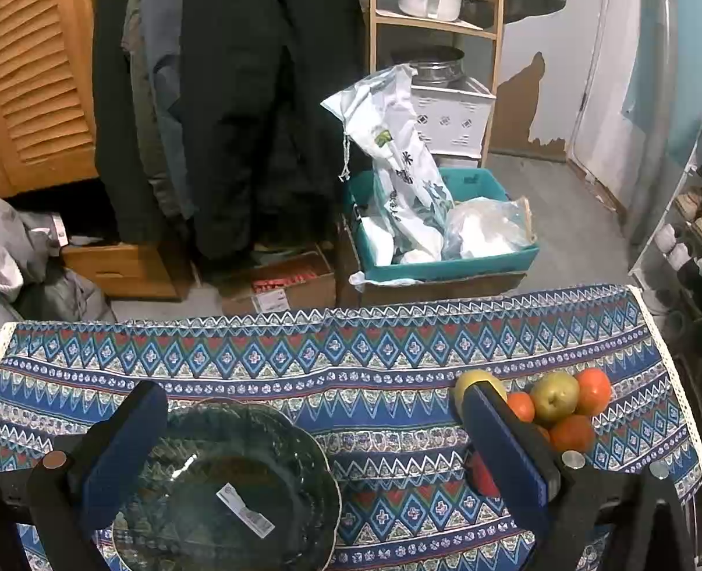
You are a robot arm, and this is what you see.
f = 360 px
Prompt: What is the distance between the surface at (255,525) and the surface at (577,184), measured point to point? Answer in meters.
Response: Around 1.94 meters.

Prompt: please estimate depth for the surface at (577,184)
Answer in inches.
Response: Around 61 inches.

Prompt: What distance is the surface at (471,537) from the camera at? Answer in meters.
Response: Around 0.30 meters.

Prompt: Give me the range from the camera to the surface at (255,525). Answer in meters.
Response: Around 0.30 meters.

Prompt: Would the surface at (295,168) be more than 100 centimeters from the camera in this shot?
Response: No.

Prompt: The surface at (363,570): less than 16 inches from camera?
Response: Yes.

